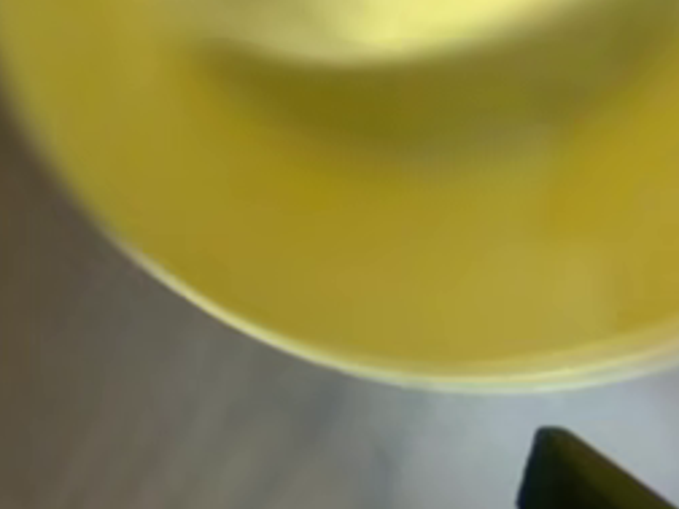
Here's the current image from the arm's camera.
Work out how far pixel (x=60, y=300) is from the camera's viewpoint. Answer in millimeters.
154 millimeters
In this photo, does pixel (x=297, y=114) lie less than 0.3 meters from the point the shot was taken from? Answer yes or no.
yes
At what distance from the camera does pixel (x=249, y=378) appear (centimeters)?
17 centimeters
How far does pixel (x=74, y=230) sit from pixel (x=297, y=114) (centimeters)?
4 centimeters
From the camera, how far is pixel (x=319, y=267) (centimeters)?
15 centimeters
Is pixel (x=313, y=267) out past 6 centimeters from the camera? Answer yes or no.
yes
